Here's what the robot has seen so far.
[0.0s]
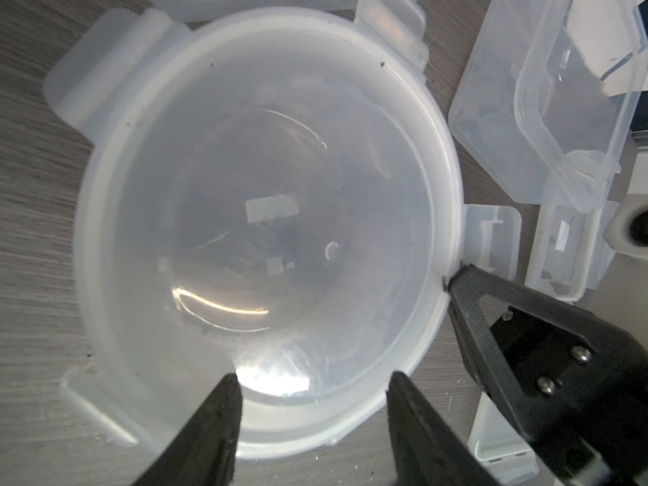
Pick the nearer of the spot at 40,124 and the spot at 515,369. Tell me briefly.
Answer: The spot at 40,124.
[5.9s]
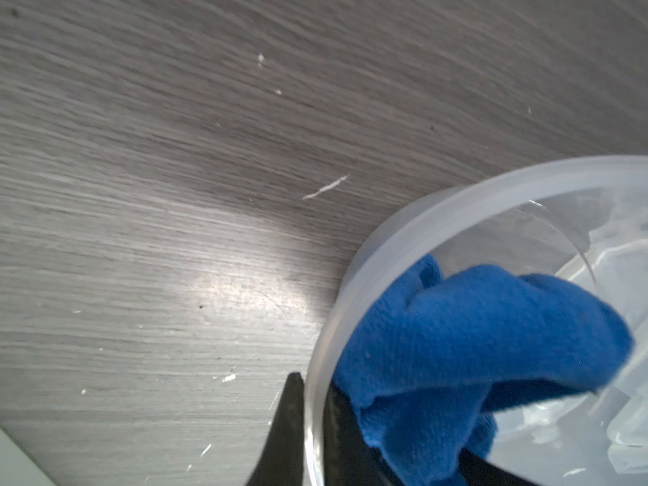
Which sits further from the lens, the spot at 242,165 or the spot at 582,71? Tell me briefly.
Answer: The spot at 582,71.
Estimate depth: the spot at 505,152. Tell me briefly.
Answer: Around 15.0 cm.
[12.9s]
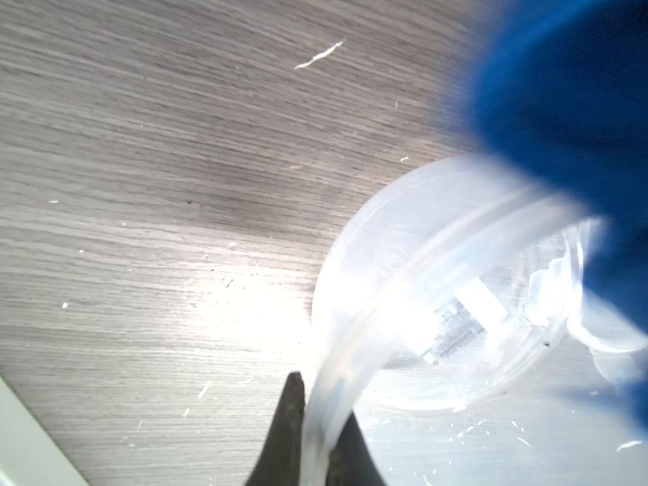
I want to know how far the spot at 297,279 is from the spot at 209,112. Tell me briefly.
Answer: Close to 8.6 cm.
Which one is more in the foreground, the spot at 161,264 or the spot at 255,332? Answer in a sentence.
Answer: The spot at 161,264 sits closer.
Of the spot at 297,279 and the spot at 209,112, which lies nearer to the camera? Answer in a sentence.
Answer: It's the spot at 209,112.
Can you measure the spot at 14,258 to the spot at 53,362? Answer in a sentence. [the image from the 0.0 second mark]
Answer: It comes to 5.1 cm.
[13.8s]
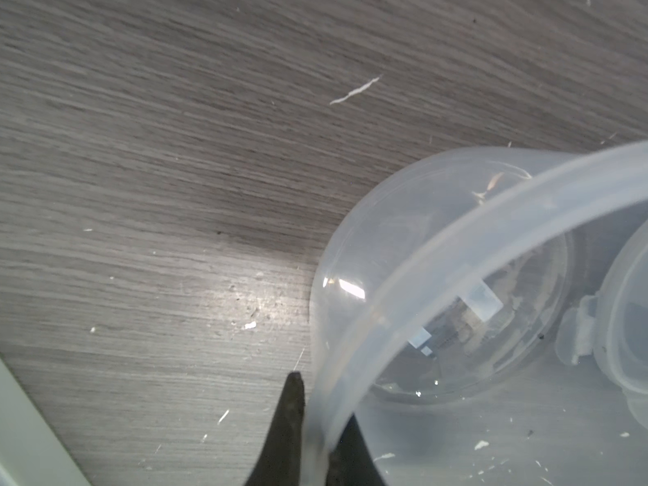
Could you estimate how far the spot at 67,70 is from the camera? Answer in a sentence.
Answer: I'd estimate 9.1 cm.
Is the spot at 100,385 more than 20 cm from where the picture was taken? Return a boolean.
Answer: False
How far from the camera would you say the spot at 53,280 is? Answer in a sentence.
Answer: That's 11.1 cm.
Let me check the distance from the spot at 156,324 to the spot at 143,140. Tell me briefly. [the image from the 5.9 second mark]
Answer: Roughly 8.2 cm.
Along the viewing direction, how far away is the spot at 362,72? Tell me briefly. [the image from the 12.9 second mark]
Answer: Around 12.3 cm.
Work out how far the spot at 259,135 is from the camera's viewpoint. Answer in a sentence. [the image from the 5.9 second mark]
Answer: I'd estimate 11.3 cm.
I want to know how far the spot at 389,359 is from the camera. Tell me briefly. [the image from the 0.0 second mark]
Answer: Somewhere near 14.3 cm.
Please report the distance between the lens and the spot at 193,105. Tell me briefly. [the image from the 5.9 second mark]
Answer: Close to 10.2 cm.
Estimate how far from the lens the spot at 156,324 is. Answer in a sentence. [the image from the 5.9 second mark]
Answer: That's 13.2 cm.
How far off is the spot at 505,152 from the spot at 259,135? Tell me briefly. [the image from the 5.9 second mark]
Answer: Looks like 12.8 cm.
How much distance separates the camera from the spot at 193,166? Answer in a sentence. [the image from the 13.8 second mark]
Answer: It's roughly 11.0 cm from the lens.
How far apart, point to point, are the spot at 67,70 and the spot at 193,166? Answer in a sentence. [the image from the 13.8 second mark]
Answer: That's roughly 5.1 cm.
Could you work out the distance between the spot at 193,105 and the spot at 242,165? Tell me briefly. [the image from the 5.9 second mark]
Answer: Around 2.8 cm.
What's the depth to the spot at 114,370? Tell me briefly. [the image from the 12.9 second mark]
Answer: Depth: 13.6 cm.
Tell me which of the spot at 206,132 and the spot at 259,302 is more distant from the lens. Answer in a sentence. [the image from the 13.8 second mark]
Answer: My answer is the spot at 259,302.
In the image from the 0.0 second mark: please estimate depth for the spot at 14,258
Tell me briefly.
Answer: Estimated at 11.6 cm.
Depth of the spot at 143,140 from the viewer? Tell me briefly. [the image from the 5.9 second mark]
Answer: Somewhere near 10.1 cm.
